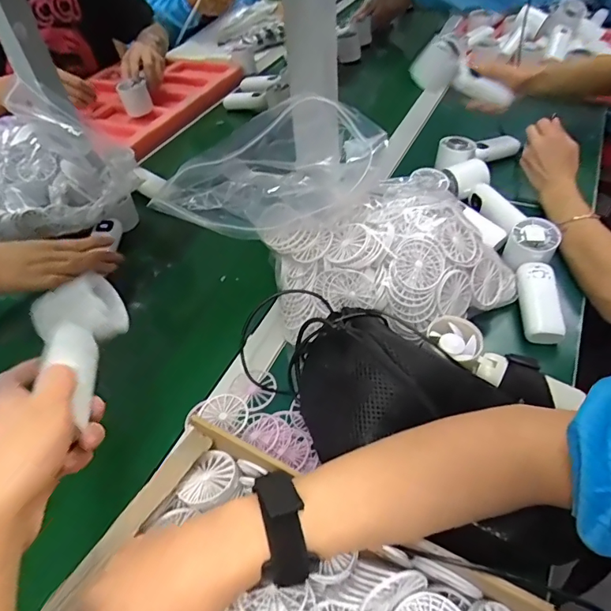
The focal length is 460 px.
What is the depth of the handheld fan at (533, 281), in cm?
52.8
